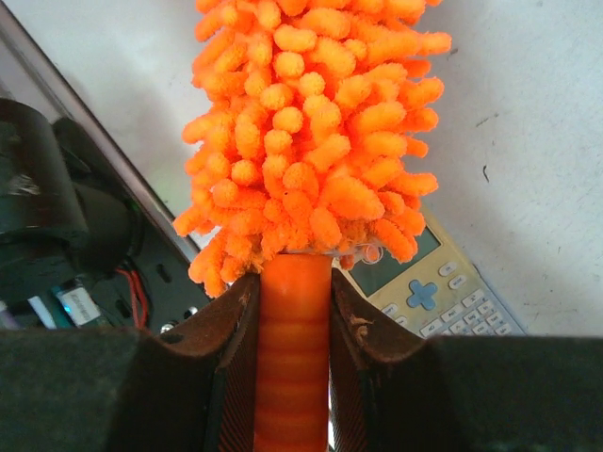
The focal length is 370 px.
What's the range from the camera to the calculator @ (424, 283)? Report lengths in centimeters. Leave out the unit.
24.1
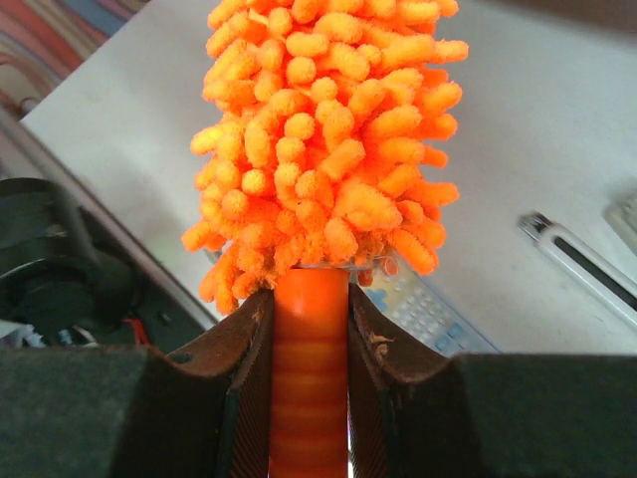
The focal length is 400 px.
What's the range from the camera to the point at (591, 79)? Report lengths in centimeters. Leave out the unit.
35.8
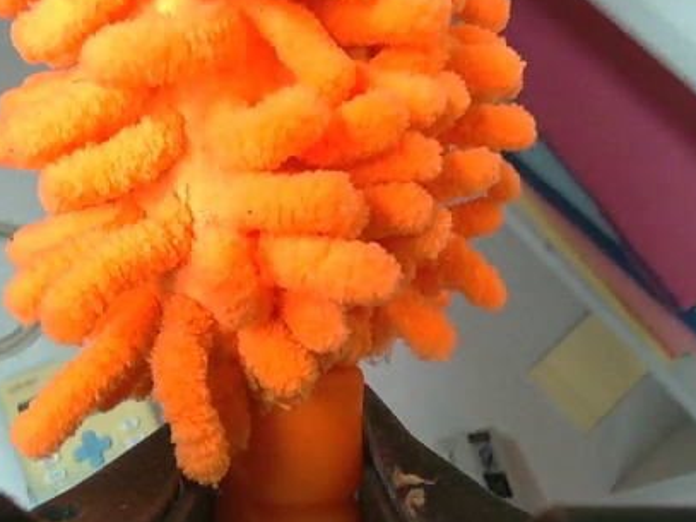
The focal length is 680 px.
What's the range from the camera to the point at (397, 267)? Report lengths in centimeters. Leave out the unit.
8.5
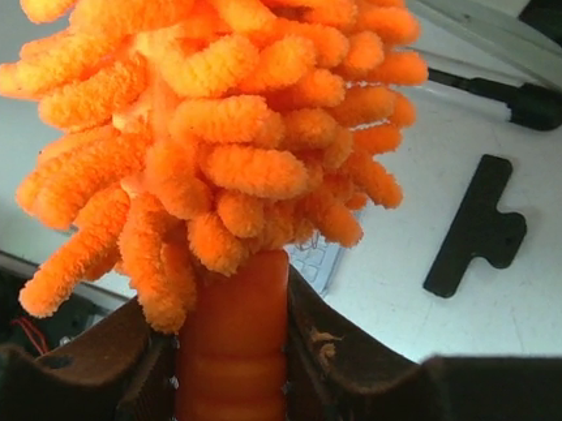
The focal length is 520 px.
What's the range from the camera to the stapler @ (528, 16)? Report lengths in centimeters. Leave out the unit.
31.8
